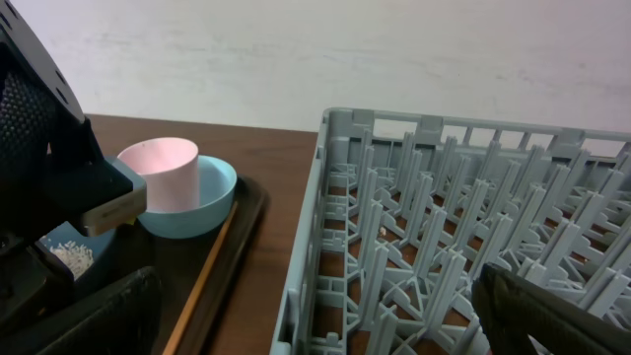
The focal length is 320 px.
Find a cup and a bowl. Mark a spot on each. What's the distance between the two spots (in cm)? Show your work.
Cup: pixel (161, 158), depth ~ 34.9 cm
Bowl: pixel (184, 225), depth ~ 32.7 cm
Offset in the image plane ~ 7.8 cm
Depth offset = 34.9 - 32.7 = 2.2 cm
Distance = sqrt(offset in the image plane**2 + depth offset**2) = sqrt(7.8**2 + 2.2**2) = 8.1 cm
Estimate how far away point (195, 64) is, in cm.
57.9
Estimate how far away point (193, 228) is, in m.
0.334
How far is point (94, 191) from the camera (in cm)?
18.2
